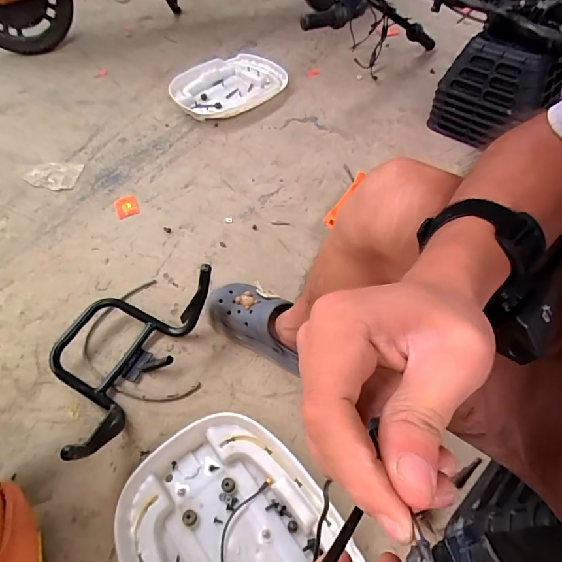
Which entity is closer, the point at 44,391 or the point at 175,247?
the point at 44,391

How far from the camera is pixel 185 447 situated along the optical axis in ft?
2.017

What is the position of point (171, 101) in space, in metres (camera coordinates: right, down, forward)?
(-0.338, -0.554, 1.197)

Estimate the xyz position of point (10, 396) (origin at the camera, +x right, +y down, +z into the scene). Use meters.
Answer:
(-0.479, 0.205, 0.686)

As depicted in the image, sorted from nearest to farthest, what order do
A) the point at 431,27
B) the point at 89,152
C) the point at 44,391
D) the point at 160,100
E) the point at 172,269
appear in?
the point at 44,391
the point at 172,269
the point at 89,152
the point at 160,100
the point at 431,27

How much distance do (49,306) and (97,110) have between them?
726 millimetres

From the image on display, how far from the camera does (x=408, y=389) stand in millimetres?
146

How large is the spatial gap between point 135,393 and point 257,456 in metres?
0.249

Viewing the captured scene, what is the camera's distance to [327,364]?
13.7 cm

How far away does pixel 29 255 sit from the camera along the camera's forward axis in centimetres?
87.7

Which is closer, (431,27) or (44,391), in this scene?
(44,391)

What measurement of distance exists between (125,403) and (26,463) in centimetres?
16.9

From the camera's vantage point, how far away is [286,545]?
0.543 metres

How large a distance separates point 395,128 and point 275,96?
0.379 metres

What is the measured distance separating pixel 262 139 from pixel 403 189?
2.884 feet

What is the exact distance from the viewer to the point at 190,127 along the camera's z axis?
1143mm

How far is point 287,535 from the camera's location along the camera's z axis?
21.61 inches

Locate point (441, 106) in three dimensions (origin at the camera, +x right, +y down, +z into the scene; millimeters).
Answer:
(434, -472, 1049)

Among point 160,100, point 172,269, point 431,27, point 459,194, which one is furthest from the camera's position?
point 431,27

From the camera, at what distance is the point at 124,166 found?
3.449 ft

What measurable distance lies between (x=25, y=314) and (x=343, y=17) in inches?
41.91

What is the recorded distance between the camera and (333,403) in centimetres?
13.0

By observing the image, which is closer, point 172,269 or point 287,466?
point 287,466
